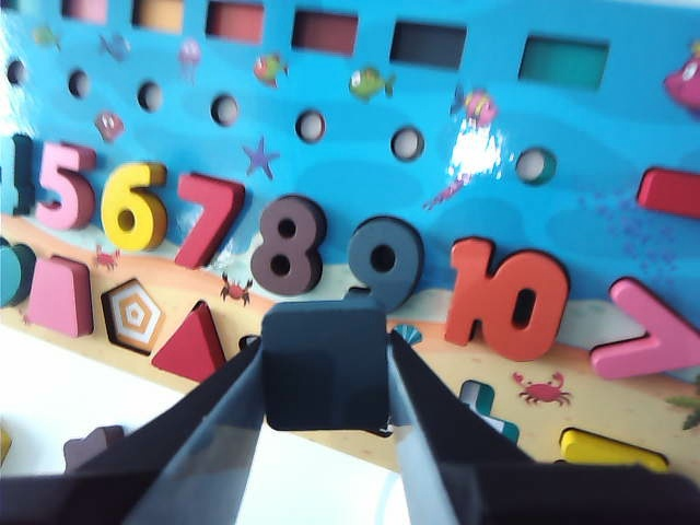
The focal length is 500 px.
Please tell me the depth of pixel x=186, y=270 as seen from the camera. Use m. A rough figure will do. 0.22m.
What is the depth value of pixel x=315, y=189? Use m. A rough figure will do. 0.19m.
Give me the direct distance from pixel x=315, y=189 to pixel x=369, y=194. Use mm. 22mm.
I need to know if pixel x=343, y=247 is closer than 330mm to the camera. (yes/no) Yes.
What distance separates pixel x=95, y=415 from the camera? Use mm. 248mm.
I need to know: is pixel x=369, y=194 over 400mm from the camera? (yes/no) No.
